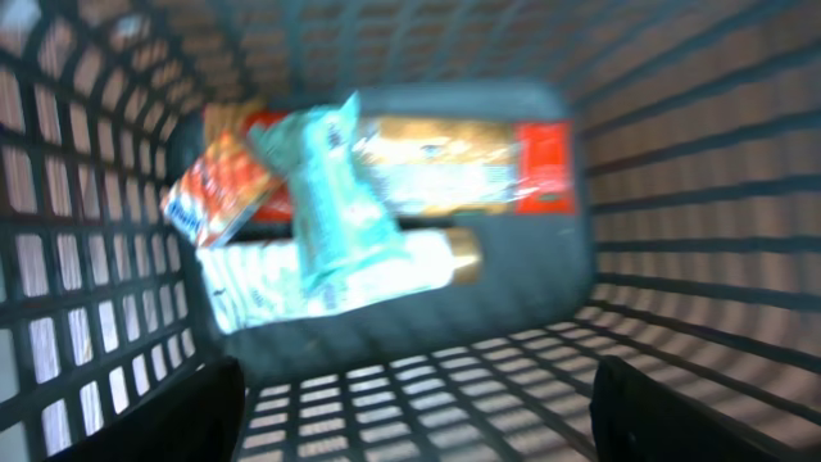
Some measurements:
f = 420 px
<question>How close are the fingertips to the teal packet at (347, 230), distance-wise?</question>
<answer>21.8 centimeters</answer>
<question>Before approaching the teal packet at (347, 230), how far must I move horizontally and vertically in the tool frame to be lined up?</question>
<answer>4.8 centimeters left; 6.1 centimeters down</answer>
